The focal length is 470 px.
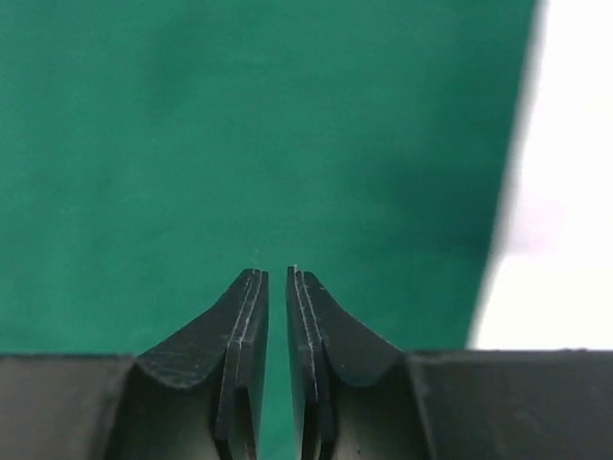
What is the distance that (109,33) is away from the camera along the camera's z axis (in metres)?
0.207

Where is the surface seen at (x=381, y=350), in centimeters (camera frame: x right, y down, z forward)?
(1.3, 2.1, 8.3)

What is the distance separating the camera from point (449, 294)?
20.3 cm

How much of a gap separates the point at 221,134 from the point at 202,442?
169 millimetres

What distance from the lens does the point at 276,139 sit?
0.663 ft

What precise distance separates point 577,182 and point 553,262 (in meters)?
0.033

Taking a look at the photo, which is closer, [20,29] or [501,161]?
[501,161]

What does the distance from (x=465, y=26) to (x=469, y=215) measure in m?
0.071

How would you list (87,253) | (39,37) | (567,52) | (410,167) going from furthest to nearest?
(87,253)
(39,37)
(410,167)
(567,52)

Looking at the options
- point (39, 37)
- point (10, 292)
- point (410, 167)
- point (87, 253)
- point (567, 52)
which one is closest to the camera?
point (567, 52)

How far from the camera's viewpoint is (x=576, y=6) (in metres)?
0.157

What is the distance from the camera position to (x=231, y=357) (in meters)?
0.081

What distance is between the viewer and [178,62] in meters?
0.202

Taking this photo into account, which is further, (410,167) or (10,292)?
(10,292)

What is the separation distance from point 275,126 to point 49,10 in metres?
0.127

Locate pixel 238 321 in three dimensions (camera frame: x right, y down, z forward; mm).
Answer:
(-14, 19, 98)

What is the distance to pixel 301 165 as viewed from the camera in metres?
0.203

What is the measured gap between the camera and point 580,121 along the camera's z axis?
16.9cm

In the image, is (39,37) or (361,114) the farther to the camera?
(39,37)

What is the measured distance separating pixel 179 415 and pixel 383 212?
0.528 ft

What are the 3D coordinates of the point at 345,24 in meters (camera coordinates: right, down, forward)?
(0.015, -0.079, 0.178)

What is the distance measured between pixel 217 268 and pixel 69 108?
0.365 feet

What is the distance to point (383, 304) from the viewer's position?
0.700 ft
